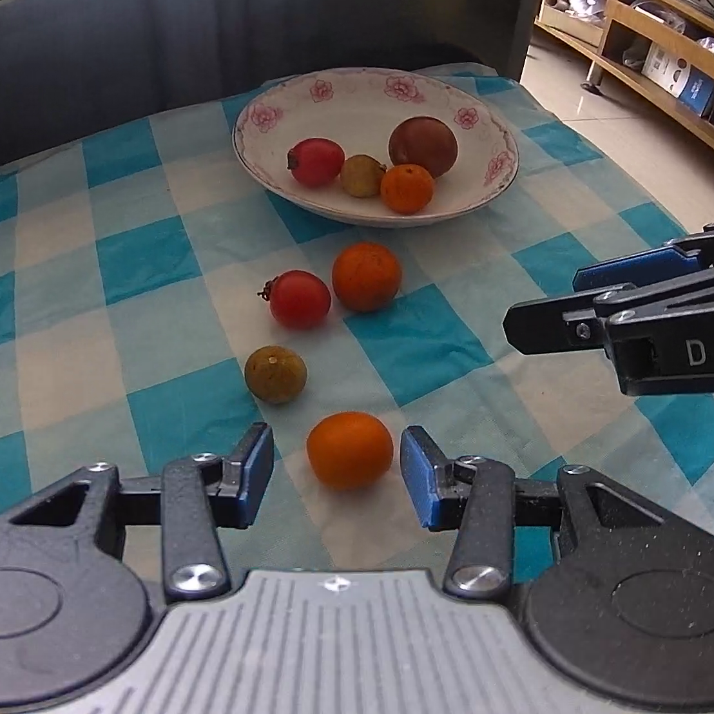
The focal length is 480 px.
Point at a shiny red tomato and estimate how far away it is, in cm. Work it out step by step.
Location: (300, 298)
Edge pixels: (281, 273), (316, 326)
Apparent size = √((316 - 281)² + (326 - 273)²) = 64 px
Real size ≈ 3.0 cm
Distance = focal length × real size / apparent size = 480 × 3.0 / 64 = 22.5 cm
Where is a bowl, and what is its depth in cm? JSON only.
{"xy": [500, 160], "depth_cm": 28.7}
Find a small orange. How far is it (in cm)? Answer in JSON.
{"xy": [350, 450], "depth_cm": 17.3}
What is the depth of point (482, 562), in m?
0.07
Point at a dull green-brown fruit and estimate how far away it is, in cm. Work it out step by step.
Location: (276, 374)
Edge pixels: (244, 365), (304, 385)
Apparent size = √((304 - 244)² + (385 - 365)²) = 63 px
Real size ≈ 2.7 cm
Distance = focal length × real size / apparent size = 480 × 2.7 / 63 = 20.6 cm
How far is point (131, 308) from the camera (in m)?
0.24
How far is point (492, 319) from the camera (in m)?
0.24
